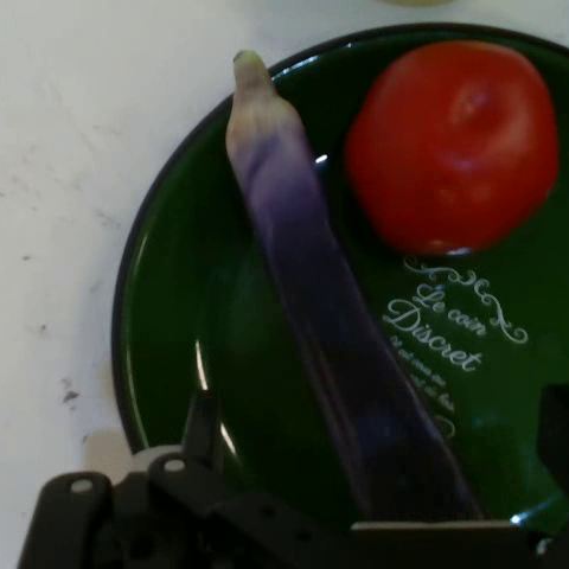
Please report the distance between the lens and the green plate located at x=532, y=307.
Roughly 27.0 centimeters
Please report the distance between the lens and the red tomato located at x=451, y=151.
Roughly 22.5 centimeters
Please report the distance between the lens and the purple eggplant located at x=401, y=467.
Roughly 22.5 centimeters
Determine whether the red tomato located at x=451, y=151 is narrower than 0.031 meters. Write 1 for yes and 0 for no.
0
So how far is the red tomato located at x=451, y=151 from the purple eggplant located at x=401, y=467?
Roughly 10.0 centimeters
